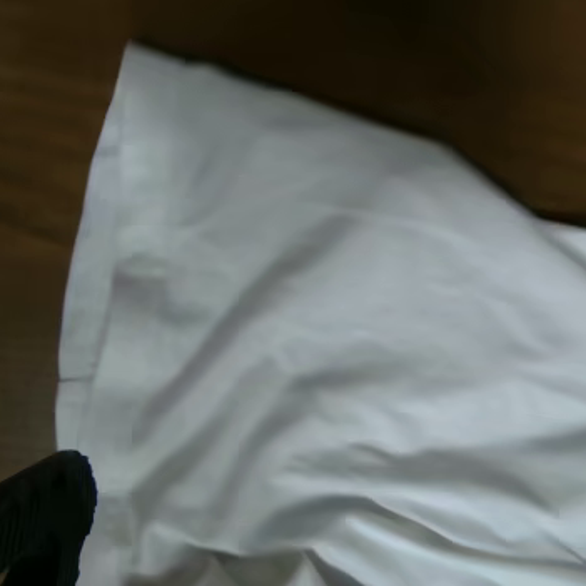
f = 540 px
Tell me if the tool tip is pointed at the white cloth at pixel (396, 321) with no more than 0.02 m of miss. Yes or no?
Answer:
no
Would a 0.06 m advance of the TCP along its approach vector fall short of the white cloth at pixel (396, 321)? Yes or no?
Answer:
yes
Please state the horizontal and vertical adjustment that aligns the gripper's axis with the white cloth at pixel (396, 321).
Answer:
right 0.021 m, then down 0.043 m
